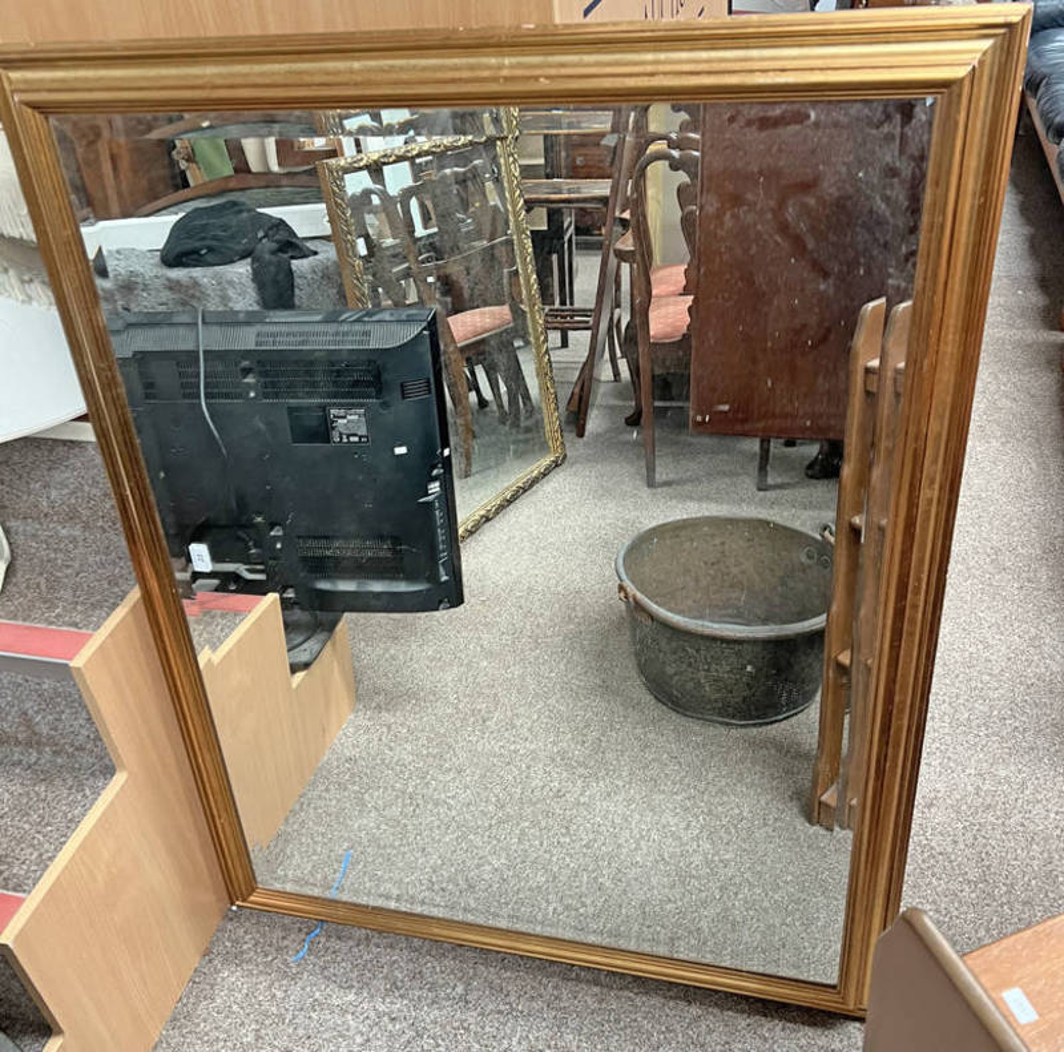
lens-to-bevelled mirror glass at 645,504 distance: 1.70 meters
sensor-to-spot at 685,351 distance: 1.60 meters
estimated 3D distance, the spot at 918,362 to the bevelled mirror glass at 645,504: 0.38 meters
